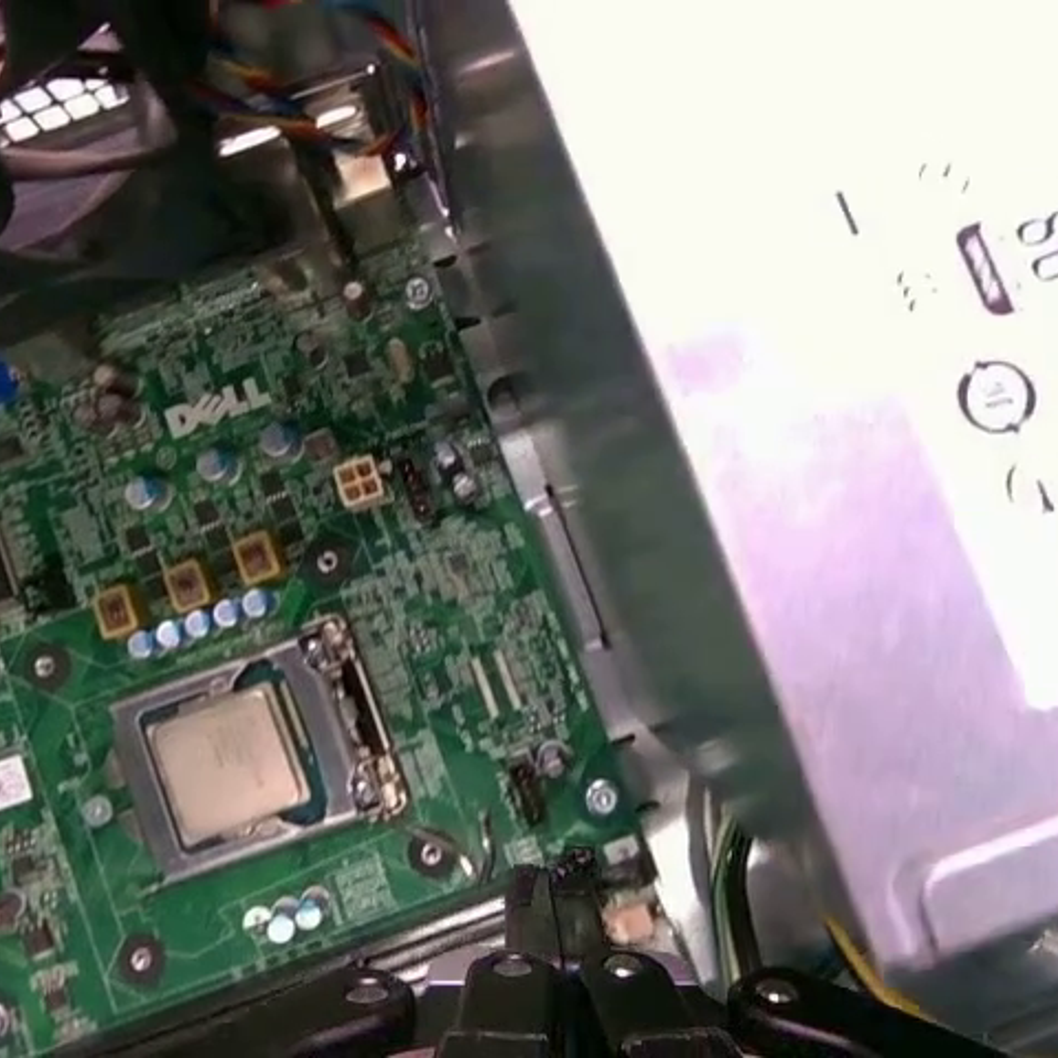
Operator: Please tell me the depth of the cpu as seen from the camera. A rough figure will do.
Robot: The cpu lies at roughly 8 inches from the camera.
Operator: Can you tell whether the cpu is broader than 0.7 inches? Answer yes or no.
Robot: Yes.
